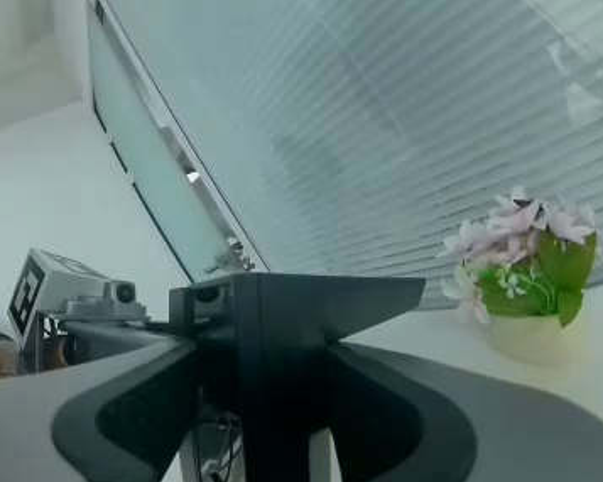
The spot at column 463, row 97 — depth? 30.0 cm
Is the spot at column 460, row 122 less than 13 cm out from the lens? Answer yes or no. no
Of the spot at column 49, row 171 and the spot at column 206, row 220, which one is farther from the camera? the spot at column 49, row 171
